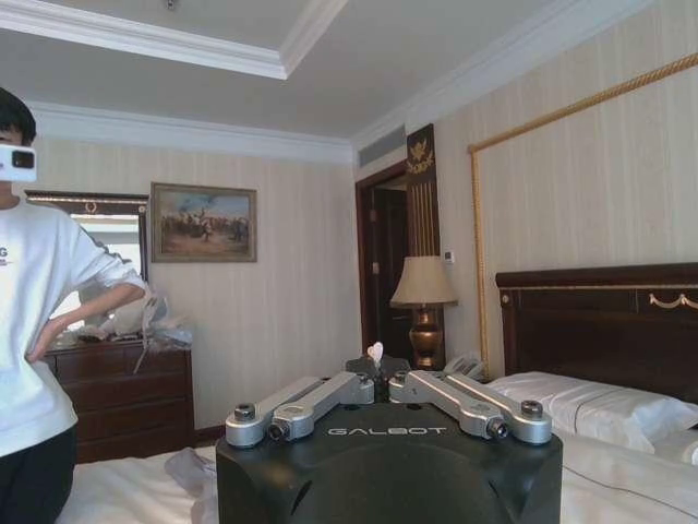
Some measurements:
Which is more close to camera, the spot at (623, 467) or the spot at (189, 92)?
The spot at (623, 467)
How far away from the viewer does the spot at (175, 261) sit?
3.27 metres
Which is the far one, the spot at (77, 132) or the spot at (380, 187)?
The spot at (380, 187)
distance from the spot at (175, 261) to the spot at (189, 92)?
1.23 metres
